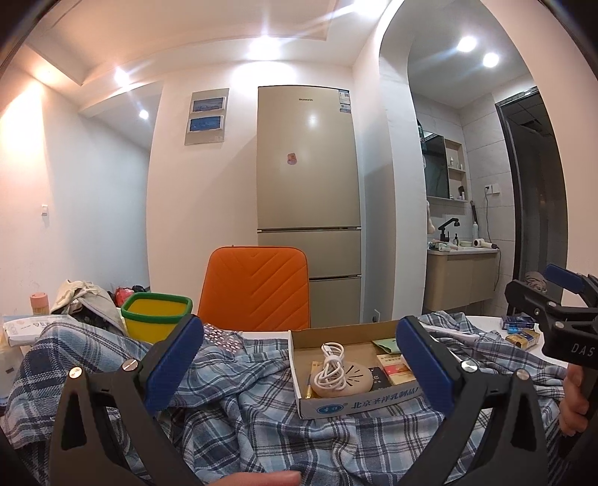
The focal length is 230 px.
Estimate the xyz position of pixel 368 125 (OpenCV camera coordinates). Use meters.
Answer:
(0.516, -0.905, 1.446)

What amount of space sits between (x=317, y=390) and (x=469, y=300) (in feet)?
5.508

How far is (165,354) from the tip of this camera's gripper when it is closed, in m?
0.078

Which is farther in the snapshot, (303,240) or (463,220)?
(463,220)

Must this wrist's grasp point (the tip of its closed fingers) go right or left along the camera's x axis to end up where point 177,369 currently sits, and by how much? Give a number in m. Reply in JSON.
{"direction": "left", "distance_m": 0.051}

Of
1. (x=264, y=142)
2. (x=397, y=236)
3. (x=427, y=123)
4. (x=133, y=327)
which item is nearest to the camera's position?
(x=133, y=327)

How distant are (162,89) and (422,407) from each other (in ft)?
7.898

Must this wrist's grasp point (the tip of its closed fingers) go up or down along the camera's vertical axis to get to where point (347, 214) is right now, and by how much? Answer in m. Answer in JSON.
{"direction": "up", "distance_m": 0.212}

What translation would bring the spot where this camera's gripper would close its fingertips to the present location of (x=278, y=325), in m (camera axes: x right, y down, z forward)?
(-0.057, 0.186, 0.516)

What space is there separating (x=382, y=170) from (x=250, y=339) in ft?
4.270

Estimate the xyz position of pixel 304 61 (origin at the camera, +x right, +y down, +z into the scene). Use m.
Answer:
(0.052, -1.611, 1.486)

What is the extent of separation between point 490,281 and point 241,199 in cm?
203.4

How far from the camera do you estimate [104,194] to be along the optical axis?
208.8 cm

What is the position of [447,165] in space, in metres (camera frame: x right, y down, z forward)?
(1.329, -0.742, 1.621)

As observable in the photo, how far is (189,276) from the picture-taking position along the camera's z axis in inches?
61.20

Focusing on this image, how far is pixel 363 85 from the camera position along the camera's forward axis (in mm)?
1383

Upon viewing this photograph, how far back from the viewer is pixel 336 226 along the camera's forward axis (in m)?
1.115

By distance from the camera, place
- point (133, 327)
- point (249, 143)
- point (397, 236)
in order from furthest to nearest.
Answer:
point (249, 143), point (397, 236), point (133, 327)

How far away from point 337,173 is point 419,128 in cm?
79.6

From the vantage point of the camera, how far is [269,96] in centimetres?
102.1

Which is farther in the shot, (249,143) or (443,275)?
(249,143)

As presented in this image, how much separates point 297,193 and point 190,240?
0.918 m

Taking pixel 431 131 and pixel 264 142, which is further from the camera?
pixel 431 131

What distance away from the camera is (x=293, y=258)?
677 mm

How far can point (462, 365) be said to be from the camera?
6.1 centimetres

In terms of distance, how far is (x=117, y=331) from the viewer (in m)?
0.296

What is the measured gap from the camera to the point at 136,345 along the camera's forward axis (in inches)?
7.36
